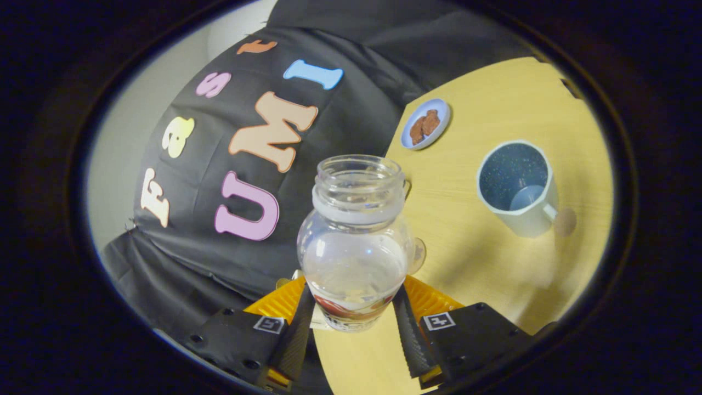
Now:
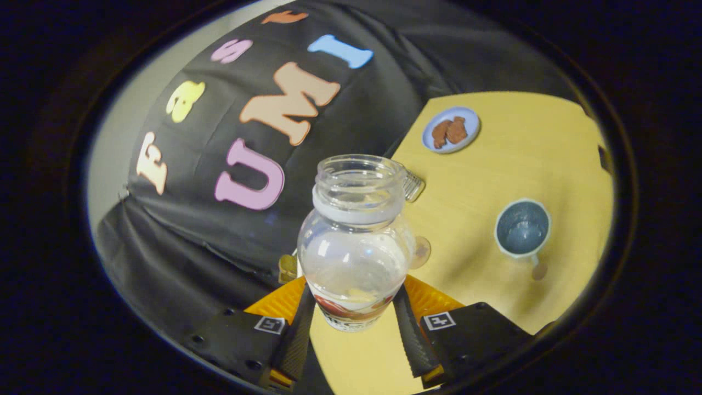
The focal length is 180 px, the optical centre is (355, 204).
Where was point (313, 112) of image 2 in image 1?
[297, 137]
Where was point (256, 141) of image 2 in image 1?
[247, 171]
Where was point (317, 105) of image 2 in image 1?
[299, 130]
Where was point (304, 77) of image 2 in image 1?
[283, 105]
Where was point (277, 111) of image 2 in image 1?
[262, 140]
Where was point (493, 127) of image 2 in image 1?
[463, 108]
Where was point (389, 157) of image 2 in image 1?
hidden
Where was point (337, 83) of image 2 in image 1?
[315, 107]
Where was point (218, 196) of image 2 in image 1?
[218, 229]
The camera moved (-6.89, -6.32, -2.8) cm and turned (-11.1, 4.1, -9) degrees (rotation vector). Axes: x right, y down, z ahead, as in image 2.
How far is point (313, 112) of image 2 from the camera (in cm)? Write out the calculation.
In image 1: (297, 137)
Lens distortion: too large to triangulate
Depth by eye ≈ 64.2 cm
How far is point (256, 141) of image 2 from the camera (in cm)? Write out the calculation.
In image 1: (247, 171)
Lens distortion: too large to triangulate
Depth by eye ≈ 62.2 cm
